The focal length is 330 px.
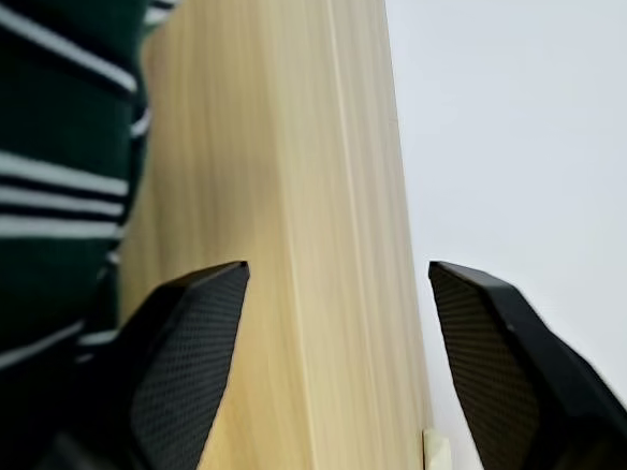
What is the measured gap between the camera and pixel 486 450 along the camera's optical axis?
0.067 meters

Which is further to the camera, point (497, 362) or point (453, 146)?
point (453, 146)

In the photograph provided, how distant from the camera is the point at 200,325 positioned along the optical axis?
0.069m

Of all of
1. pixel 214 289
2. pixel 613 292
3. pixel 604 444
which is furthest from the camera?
pixel 613 292

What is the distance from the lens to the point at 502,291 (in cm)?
6.9

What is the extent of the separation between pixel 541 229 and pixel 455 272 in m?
0.508

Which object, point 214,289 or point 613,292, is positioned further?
point 613,292

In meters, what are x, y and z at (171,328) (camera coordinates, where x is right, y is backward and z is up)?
(-0.027, -0.062, -0.018)

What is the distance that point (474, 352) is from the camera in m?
0.072

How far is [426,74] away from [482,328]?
529mm

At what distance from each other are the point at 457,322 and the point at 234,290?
59 millimetres

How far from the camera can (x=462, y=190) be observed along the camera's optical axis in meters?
0.515

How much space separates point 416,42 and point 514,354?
1.824 ft

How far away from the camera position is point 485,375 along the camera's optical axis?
6.7 cm

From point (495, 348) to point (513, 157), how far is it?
20.54 inches

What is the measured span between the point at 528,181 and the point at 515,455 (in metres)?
0.529

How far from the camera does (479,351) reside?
0.228ft

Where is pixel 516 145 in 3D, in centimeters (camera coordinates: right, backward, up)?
(29.7, -49.1, 13.1)

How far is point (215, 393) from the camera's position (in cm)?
7.2

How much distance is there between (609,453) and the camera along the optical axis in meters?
0.043

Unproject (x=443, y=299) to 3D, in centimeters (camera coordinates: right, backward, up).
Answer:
(3.6, -9.0, -1.8)

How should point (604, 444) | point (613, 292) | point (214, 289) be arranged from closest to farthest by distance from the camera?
point (604, 444)
point (214, 289)
point (613, 292)
